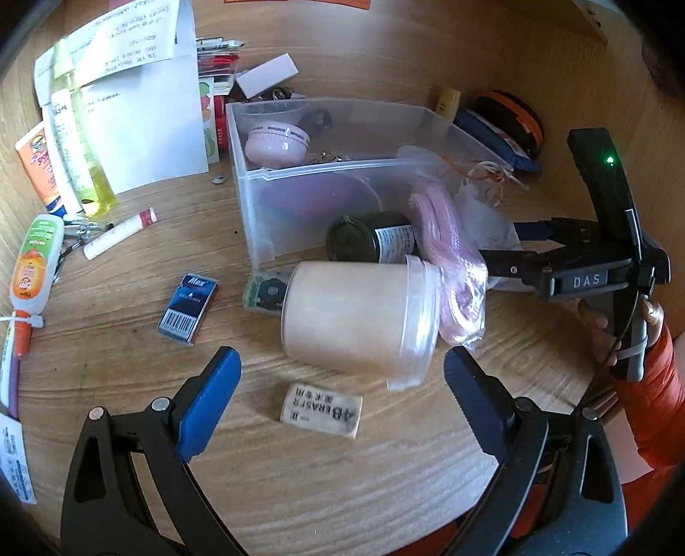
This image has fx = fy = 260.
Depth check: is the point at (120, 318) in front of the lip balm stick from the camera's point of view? Yes
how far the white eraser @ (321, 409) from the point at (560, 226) 10.0 in
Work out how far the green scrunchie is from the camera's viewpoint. There isn't a green scrunchie in this view.
